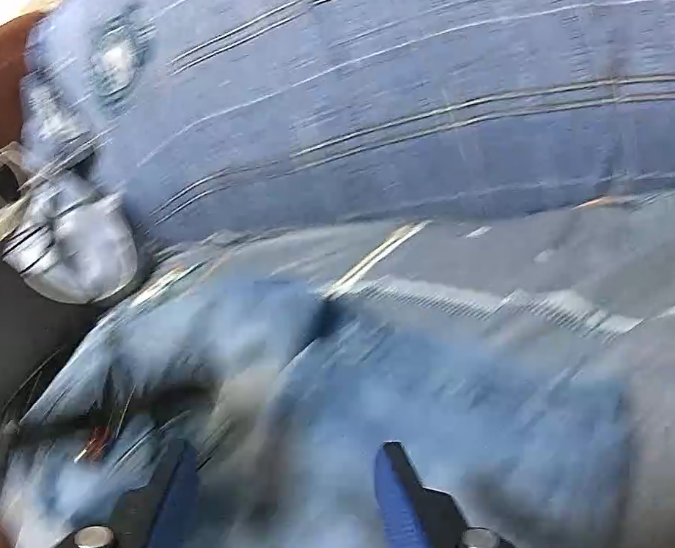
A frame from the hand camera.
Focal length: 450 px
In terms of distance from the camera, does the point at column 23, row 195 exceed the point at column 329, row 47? yes
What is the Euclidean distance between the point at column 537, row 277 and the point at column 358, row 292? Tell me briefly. Close to 15.0cm.
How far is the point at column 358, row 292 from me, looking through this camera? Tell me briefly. Estimated at 38.3cm.
